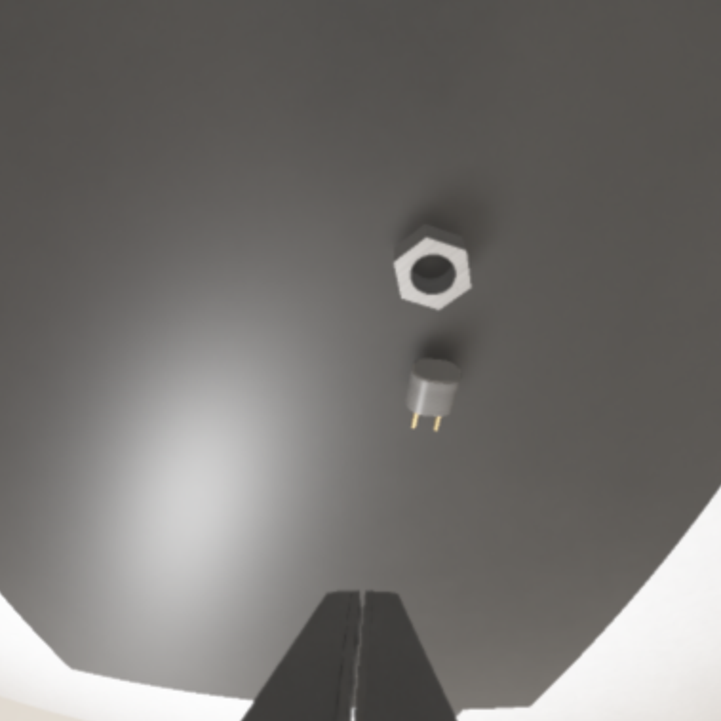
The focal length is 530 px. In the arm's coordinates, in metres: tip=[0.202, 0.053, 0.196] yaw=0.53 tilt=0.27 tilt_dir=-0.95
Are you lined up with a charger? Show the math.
Charger: at (432, 389)
Spot straight below the gripper: (382, 217)
Offset right in the image ~ 0.022 m
Offset up in the image ~ -0.086 m
Image right, in the arm's axes = (cos(yaw), sin(yaw)) = (cos(0.53), sin(0.53)) = (0.863, 0.506)
Image up, in the arm's axes = (-sin(yaw), cos(yaw)) = (-0.506, 0.863)
Move = offset right * image right + offset up * image up = 0.022 * (0.863, 0.506) + (-0.086) * (-0.506, 0.863) = (0.063, -0.063) m
New position = tip + move = (0.202, 0.053) + (0.063, -0.063) = (0.265, -0.010) m
Distance to move = sqrt(0.063**2 + (-0.063)**2) = 0.089 m
Lined up (within 0.02 m)? 0.089 >= 0.02, so no
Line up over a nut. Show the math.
Nut: at (432, 286)
Spot straight below the gripper: (382, 217)
Offset right in the image ~ 0.022 m
Offset up in the image ~ -0.033 m
Image right, in the arm's axes = (cos(yaw), sin(yaw)) = (cos(0.53), sin(0.53)) = (0.863, 0.506)
Image up, in the arm's axes = (-sin(yaw), cos(yaw)) = (-0.506, 0.863)
Move = offset right * image right + offset up * image up = 0.022 * (0.863, 0.506) + (-0.033) * (-0.506, 0.863) = (0.036, -0.017) m
New position = tip + move = (0.202, 0.053) + (0.036, -0.017) = (0.238, 0.036) m
Distance to move = sqrt(0.036**2 + (-0.017)**2) = 0.040 m
Lined up before the move (within 0.02 m)? 0.040 >= 0.02, so no
